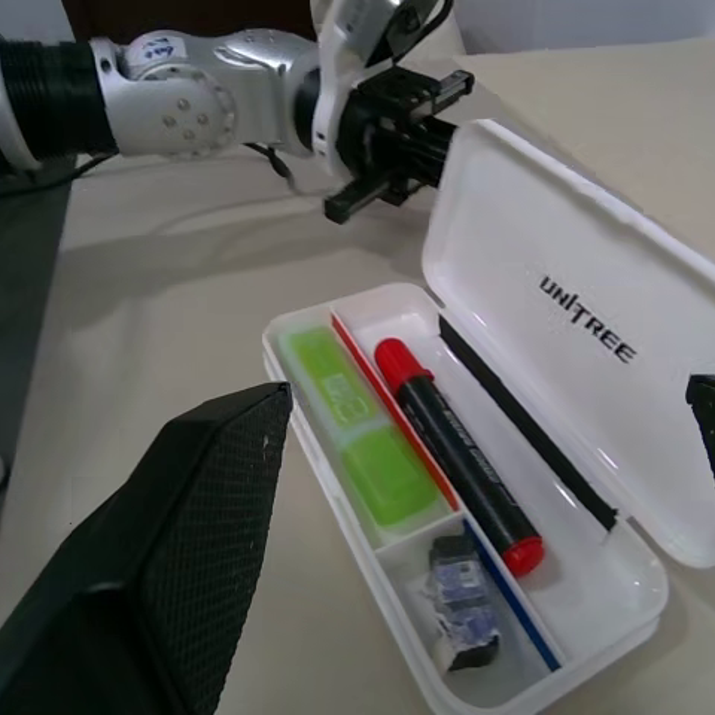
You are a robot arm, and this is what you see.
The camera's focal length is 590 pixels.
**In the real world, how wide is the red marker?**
Around 1.7 centimetres

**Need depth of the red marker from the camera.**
Around 21.4 centimetres

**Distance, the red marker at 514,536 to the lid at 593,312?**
Around 9.3 centimetres

